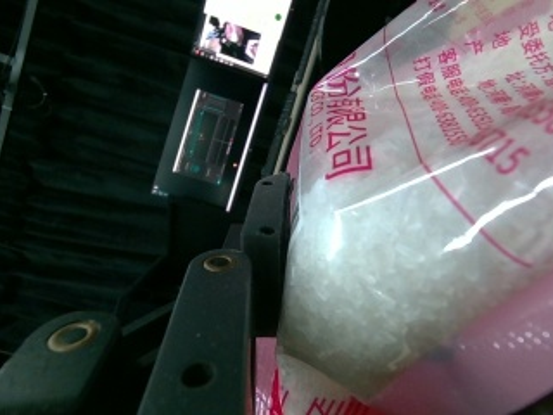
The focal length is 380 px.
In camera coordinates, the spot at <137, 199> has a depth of 1.98 metres.
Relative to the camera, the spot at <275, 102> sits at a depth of 1.56 metres.
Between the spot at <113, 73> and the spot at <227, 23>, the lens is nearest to the spot at <227, 23>.
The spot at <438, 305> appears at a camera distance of 0.07 metres.
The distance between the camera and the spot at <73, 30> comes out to 1.82 metres.
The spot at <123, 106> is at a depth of 1.89 metres.
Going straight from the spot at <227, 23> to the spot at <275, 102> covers 0.35 metres.
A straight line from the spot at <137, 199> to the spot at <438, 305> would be 2.05 metres long.
